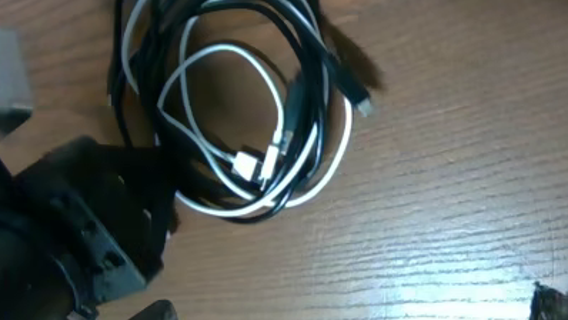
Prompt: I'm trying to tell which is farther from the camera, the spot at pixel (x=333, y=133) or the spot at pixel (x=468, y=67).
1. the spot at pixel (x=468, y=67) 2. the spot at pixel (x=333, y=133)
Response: 2

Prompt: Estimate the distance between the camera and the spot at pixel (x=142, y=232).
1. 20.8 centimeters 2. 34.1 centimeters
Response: 1

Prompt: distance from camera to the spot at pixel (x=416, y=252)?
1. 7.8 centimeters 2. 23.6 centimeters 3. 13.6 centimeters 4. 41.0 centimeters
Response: 2

